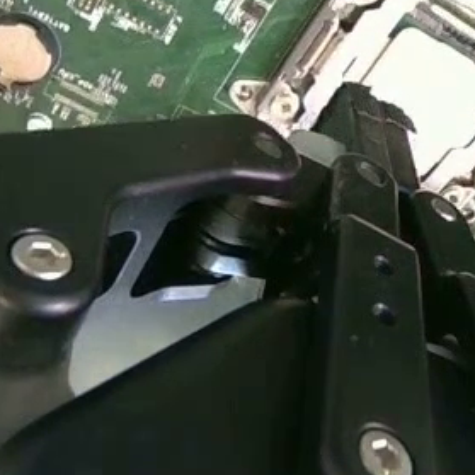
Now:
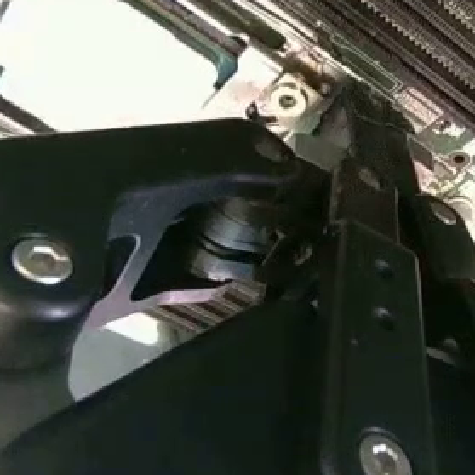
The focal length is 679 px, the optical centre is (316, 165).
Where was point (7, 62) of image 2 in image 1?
hidden
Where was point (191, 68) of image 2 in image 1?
out of view
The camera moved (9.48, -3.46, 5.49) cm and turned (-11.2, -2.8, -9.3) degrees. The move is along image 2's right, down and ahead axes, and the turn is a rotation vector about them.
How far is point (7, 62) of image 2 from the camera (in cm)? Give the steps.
Same point in image 1: hidden, so can't triangulate
Depth ≈ 15.0 cm
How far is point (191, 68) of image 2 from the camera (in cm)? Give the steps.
Same point in image 1: out of view, so can't triangulate
Depth ≈ 14.6 cm
